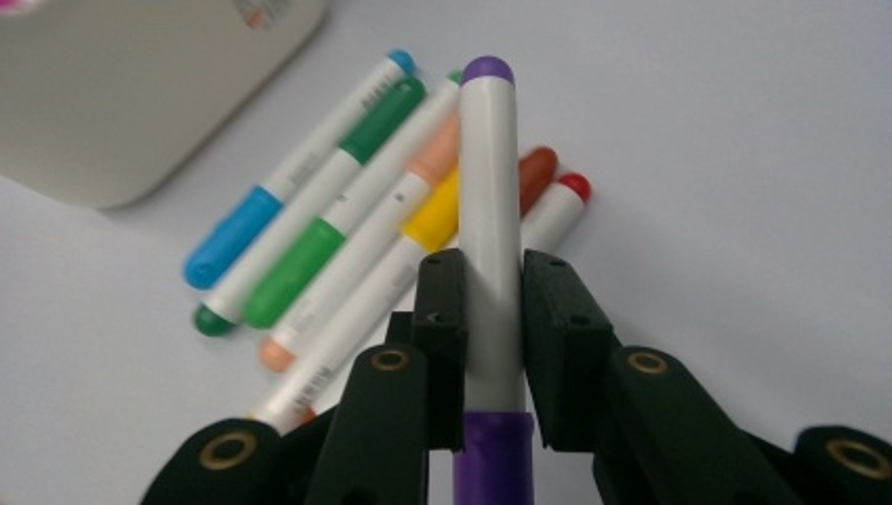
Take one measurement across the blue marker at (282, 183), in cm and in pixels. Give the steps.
Physical size ~ 13.5 cm
Endpoints: (189, 283), (405, 53)
Apparent size = sqrt((405 - 189)**2 + (283 - 53)**2) = 316 px
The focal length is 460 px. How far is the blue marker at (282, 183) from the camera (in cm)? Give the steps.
Distance = focal length * physical size / apparent size = 460 * 13.5 / 316 = 19.7 cm
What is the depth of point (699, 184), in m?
0.18
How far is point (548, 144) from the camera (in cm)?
19.4
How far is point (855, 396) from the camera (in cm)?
14.2
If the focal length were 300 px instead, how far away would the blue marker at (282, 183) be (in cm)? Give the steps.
Distance = focal length * physical size / apparent size = 300 * 13.5 / 316 = 12.8 cm
